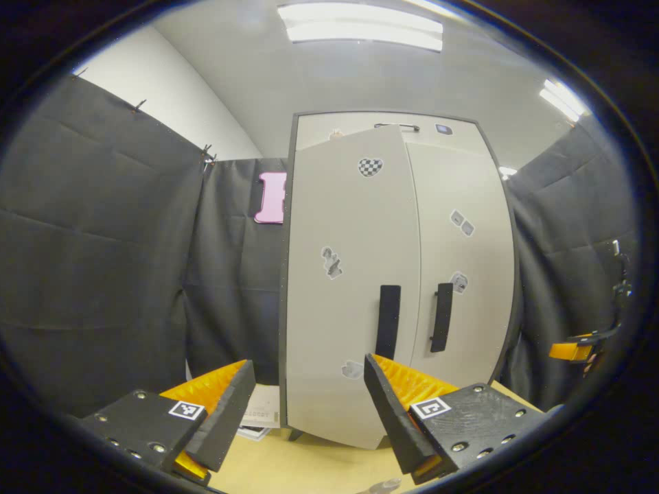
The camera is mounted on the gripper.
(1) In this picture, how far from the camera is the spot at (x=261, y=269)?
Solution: 954 mm
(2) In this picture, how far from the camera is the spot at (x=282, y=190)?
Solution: 1068 mm
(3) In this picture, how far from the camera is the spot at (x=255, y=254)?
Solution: 971 mm
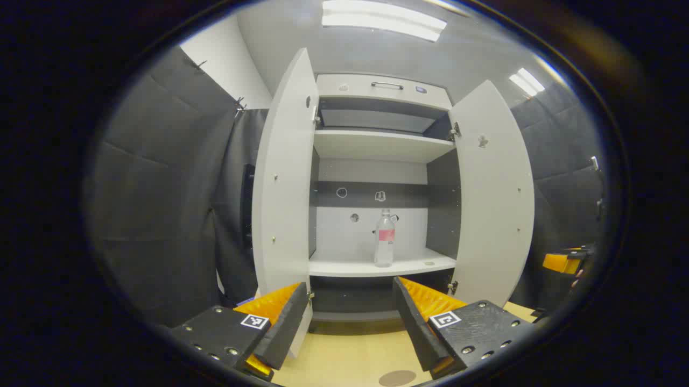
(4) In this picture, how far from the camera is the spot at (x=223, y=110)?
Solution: 820 mm
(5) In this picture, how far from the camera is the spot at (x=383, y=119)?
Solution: 657 mm
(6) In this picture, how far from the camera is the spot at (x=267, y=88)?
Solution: 1806 mm
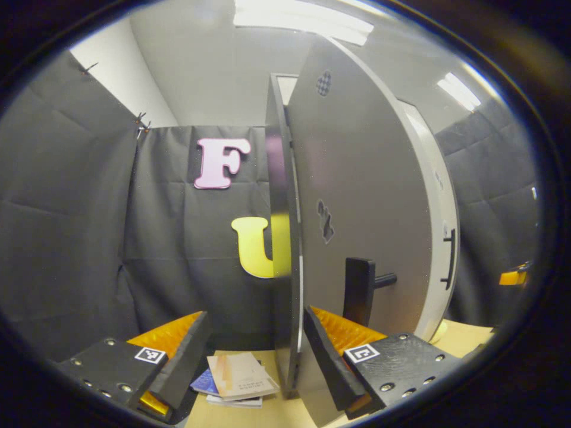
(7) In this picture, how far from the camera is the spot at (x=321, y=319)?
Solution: 116 mm
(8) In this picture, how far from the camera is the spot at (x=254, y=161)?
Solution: 938 mm
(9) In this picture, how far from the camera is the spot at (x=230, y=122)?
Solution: 2198 mm
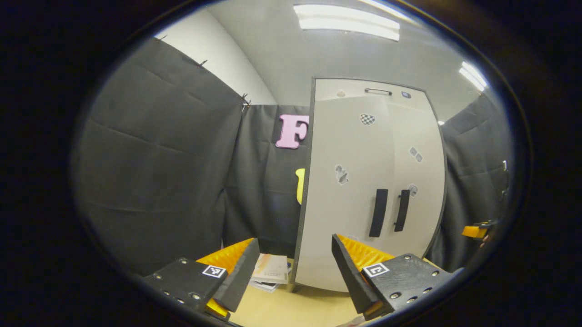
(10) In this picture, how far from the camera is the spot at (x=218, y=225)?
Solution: 843 mm
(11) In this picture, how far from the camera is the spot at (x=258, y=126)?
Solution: 1114 mm
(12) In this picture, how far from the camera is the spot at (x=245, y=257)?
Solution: 91 mm
